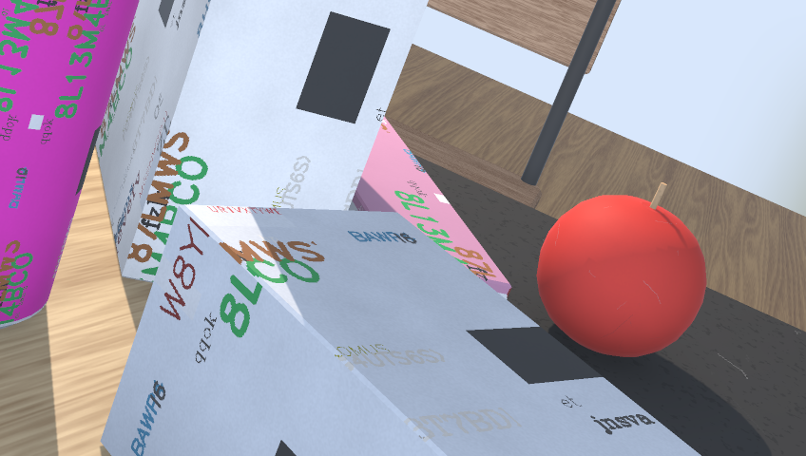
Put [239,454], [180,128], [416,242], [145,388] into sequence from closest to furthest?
1. [239,454]
2. [145,388]
3. [416,242]
4. [180,128]

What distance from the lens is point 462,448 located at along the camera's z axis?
0.256 meters

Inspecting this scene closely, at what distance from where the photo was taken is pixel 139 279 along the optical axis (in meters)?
0.427

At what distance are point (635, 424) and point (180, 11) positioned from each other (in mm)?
213

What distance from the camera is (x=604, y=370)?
499 mm

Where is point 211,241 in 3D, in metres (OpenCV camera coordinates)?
(-0.044, 0.003, 0.305)

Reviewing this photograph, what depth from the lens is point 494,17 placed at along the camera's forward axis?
2173 millimetres

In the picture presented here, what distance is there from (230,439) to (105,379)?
81 millimetres

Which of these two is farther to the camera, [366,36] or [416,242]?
[366,36]

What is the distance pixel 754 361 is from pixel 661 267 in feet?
0.366

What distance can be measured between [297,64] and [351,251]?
4.02 inches

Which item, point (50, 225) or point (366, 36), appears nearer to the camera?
point (50, 225)

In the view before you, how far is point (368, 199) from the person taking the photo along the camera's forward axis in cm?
47.3

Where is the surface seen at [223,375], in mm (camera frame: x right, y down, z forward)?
(-40, 33, 301)

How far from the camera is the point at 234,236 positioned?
30.9cm

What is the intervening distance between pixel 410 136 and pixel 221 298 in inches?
75.90

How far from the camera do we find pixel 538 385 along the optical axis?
295 mm

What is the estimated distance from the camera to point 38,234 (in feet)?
1.172

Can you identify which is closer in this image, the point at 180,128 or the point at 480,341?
the point at 480,341

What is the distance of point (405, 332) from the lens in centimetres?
29.5

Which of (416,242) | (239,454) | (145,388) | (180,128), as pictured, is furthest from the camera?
(180,128)

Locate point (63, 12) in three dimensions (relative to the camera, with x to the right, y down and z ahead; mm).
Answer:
(-83, -53, 327)

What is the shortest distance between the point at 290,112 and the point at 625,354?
0.549 ft
